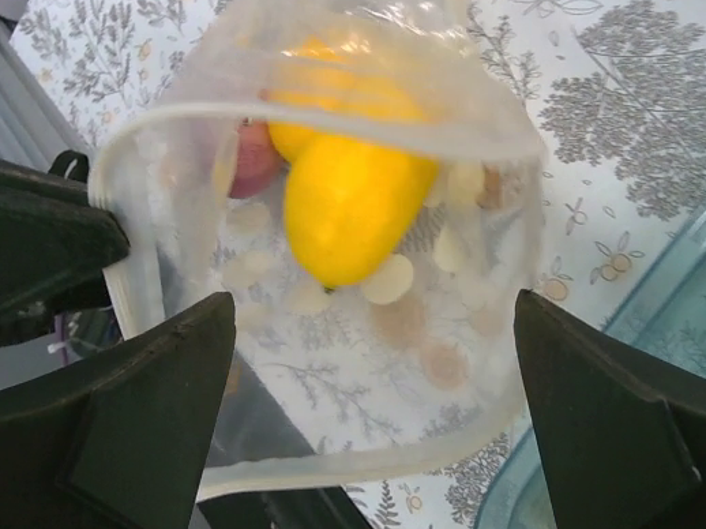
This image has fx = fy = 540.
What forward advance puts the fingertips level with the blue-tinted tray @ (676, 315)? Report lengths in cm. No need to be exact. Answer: Looks like 6 cm.
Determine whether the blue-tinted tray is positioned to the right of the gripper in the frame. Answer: Yes
